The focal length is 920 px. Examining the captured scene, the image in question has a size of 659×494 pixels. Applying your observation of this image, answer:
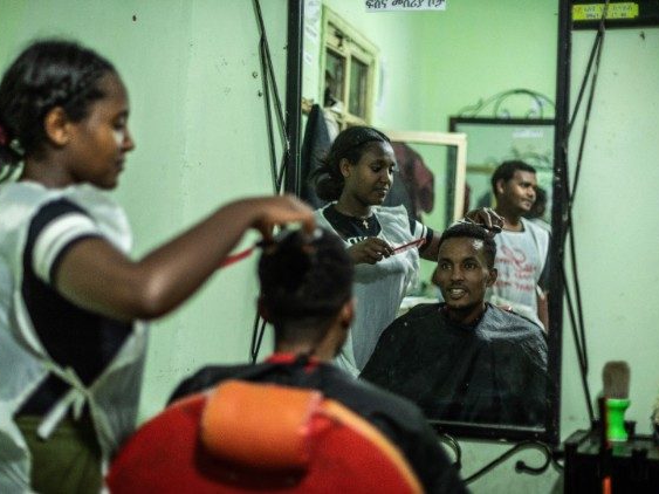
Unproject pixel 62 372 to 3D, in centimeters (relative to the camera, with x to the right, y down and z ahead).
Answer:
(-38, 18, 129)

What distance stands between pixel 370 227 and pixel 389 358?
14.5 inches

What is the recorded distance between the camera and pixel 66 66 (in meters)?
1.31

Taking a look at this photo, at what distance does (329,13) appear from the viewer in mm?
2612

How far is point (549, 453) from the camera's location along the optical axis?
242 centimetres

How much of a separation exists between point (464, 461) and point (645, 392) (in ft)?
1.67

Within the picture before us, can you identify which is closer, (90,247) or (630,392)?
(90,247)

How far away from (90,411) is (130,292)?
0.33m

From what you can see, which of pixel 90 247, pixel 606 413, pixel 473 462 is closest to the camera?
pixel 90 247

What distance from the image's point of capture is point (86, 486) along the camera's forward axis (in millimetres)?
1358

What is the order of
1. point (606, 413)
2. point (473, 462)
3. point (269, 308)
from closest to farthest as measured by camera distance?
point (269, 308)
point (606, 413)
point (473, 462)

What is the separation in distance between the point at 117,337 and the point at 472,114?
1.42 m

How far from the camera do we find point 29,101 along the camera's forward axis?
1320mm

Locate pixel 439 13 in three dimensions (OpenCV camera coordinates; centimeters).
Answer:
(30, -63, 249)

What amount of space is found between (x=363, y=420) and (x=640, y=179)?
148 cm

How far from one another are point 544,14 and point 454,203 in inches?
21.3

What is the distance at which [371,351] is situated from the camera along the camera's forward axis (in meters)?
2.56

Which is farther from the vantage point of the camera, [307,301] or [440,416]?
[440,416]

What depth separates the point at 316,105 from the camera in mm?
2629

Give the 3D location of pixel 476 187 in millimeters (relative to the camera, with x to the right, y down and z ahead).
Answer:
(392, -157, 2457)

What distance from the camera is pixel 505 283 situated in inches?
96.2

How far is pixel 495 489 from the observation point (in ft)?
8.13

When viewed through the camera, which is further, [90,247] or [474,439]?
[474,439]
